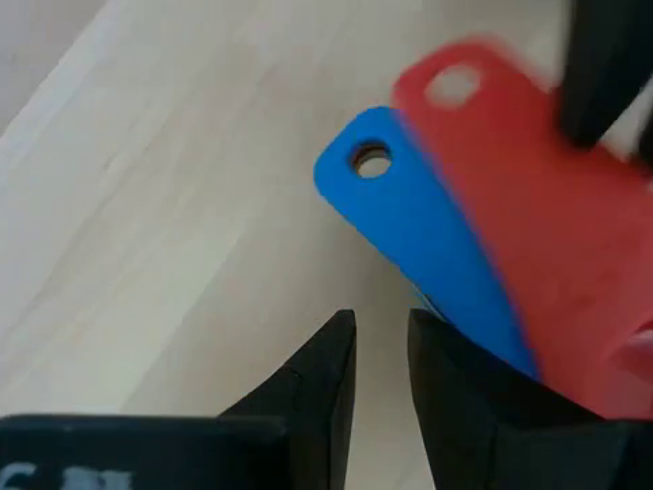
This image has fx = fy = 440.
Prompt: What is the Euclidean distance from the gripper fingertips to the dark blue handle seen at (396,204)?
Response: 30 millimetres

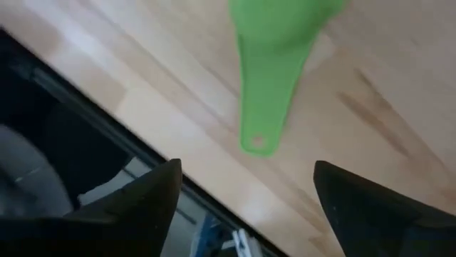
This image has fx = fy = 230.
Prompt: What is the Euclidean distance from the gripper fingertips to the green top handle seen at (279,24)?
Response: 70 millimetres

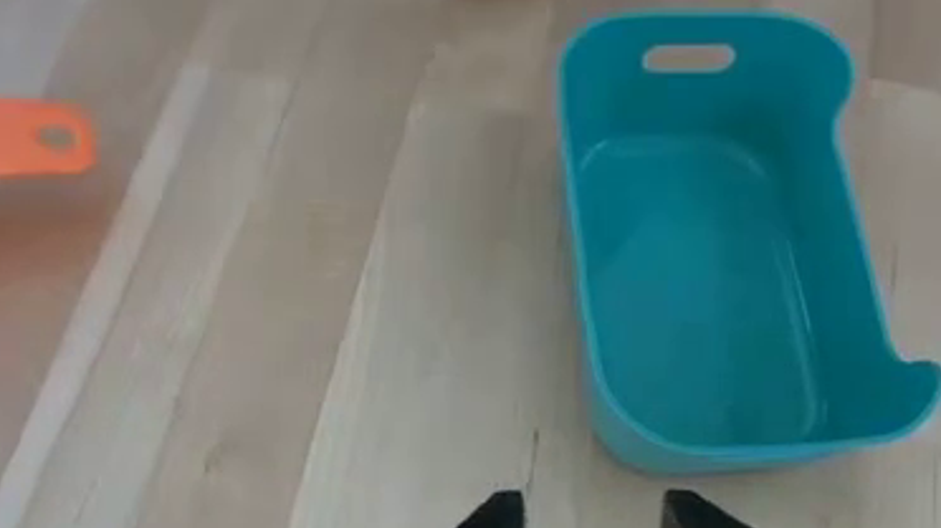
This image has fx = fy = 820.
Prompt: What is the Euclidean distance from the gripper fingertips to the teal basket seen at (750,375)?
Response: 202 millimetres

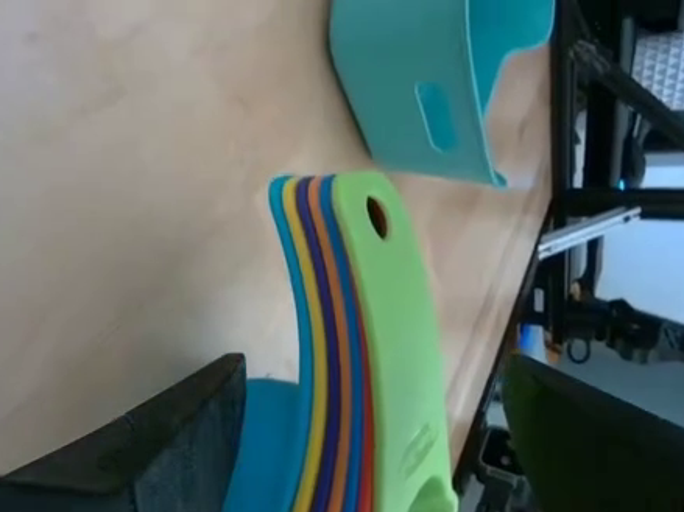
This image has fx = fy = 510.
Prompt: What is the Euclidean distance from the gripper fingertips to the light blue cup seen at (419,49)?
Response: 123 millimetres

